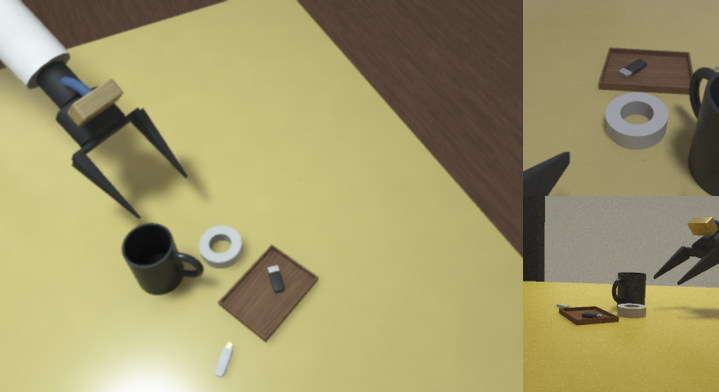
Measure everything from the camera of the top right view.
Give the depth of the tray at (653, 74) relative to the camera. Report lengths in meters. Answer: 0.309 meters.
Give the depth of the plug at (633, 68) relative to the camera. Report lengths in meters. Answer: 0.305 meters.
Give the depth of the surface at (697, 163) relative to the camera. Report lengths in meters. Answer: 0.185 meters.
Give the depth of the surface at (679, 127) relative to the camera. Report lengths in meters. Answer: 0.242 meters.
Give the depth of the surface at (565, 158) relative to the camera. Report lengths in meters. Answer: 0.132 meters.
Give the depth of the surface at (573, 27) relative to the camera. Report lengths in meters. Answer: 0.419 meters.
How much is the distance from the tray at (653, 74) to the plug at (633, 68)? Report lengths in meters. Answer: 0.026 meters.
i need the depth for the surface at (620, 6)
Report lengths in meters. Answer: 0.489 meters.
